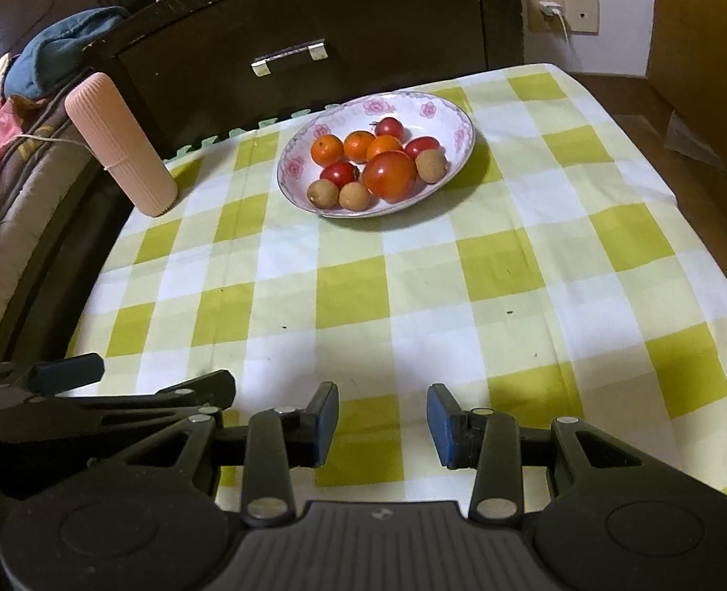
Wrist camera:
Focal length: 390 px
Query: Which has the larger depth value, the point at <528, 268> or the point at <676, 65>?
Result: point at <676, 65>
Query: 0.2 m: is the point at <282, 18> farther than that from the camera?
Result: yes
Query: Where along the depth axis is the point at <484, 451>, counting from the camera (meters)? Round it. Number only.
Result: 0.07
